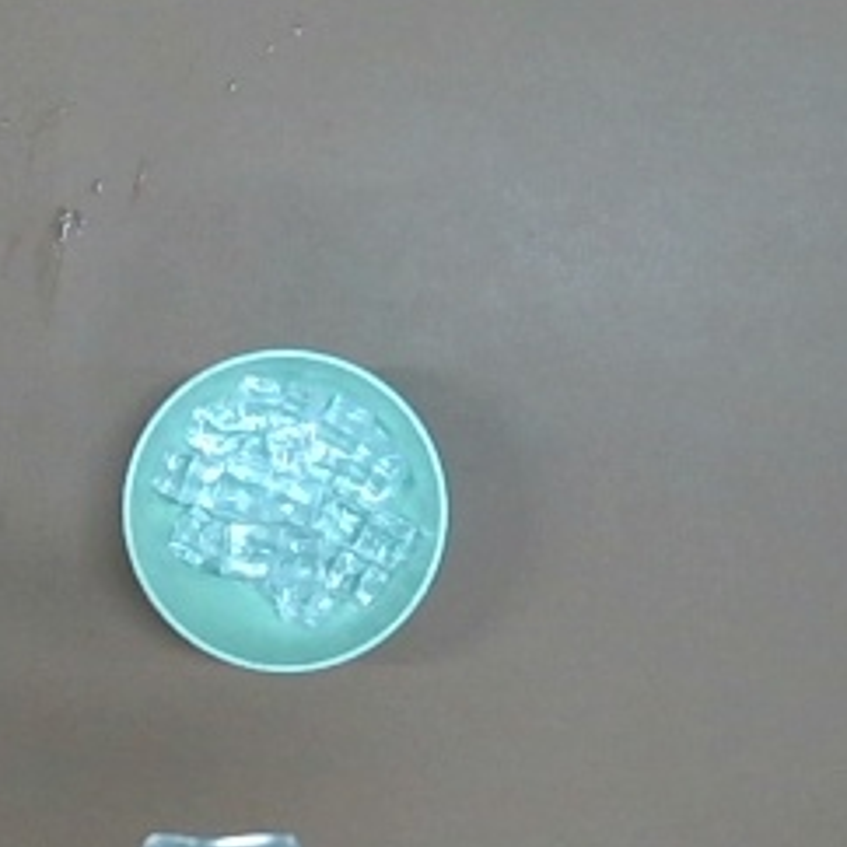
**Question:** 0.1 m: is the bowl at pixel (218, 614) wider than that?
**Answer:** Yes.

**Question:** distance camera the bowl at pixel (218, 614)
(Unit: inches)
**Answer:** 23.3

